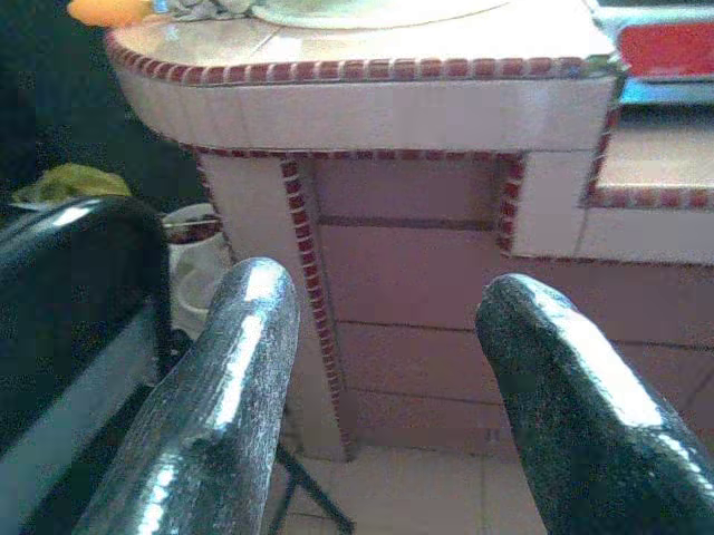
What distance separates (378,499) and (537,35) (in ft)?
2.602

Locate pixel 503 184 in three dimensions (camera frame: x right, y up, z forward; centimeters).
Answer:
(12.7, 7.4, 40.5)

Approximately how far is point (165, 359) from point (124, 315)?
157mm

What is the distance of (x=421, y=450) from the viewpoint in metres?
0.898

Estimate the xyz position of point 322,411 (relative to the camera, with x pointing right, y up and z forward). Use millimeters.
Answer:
(-69, -256, 799)

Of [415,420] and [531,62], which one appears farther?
[415,420]

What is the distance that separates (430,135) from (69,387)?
0.405 m

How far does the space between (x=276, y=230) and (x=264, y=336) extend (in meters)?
0.457

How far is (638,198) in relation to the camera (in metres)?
0.376

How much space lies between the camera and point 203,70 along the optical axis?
0.388m

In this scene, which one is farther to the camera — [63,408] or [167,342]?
[167,342]

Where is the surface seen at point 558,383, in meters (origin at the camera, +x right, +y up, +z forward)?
(0.029, -0.018, 0.068)

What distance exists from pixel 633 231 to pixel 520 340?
0.375m

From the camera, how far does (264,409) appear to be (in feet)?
0.229

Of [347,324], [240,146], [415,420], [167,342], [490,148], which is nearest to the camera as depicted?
[490,148]

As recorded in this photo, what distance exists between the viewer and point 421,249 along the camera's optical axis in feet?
1.743

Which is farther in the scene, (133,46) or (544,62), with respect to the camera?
(133,46)

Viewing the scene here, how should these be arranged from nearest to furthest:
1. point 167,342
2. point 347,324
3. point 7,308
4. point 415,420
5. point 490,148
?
point 7,308, point 490,148, point 167,342, point 347,324, point 415,420

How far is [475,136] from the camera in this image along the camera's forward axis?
364 millimetres

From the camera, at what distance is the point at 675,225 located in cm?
38.0

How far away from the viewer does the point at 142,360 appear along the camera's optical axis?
562 millimetres

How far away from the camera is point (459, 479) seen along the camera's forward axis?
855 millimetres

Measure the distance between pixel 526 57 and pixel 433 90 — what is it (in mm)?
70
